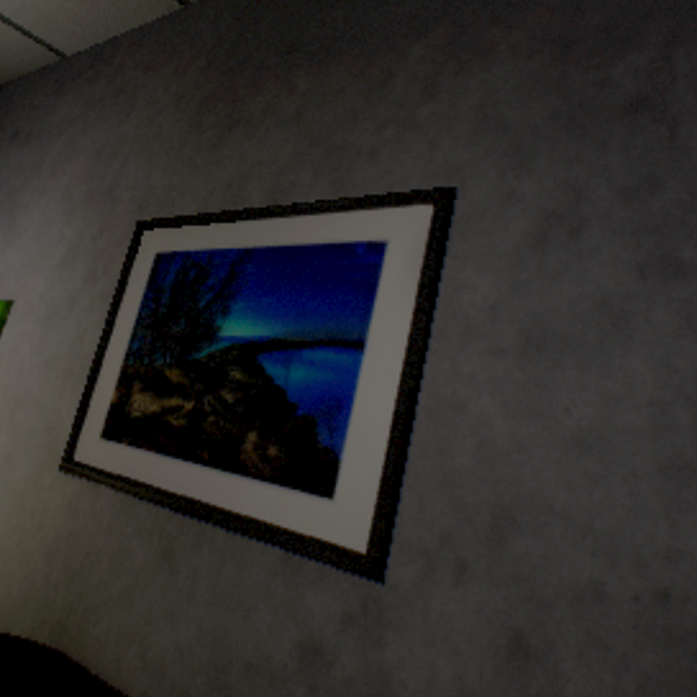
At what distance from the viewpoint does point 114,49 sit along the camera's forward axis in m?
3.48

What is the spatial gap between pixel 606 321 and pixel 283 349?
2.72 ft

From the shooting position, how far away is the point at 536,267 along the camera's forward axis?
1845mm

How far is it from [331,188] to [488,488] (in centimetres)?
94

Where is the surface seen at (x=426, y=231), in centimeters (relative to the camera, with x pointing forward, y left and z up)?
(204, -18, 29)

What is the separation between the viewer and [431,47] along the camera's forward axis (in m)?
2.22

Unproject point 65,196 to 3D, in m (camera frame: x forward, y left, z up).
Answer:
(3.32, 1.21, 0.65)

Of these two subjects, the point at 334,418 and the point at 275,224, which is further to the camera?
the point at 275,224

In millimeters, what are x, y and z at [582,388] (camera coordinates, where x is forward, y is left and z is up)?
(1716, -426, -58)

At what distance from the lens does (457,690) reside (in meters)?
1.71

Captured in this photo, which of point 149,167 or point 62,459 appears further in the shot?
point 149,167

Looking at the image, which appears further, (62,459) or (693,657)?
(62,459)

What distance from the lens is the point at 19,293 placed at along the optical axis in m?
3.30

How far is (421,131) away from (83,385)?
145 centimetres

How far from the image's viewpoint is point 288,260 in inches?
91.0

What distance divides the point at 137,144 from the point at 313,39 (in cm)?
90

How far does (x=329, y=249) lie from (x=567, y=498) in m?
0.87

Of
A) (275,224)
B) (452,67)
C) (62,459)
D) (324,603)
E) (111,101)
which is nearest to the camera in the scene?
(324,603)

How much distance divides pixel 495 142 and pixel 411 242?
31 centimetres

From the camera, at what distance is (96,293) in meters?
2.91

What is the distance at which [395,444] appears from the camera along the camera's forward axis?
1899 mm

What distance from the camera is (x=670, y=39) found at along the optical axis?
180 cm

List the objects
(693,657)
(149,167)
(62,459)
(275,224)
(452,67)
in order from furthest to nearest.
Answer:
(149,167) > (62,459) > (275,224) > (452,67) > (693,657)
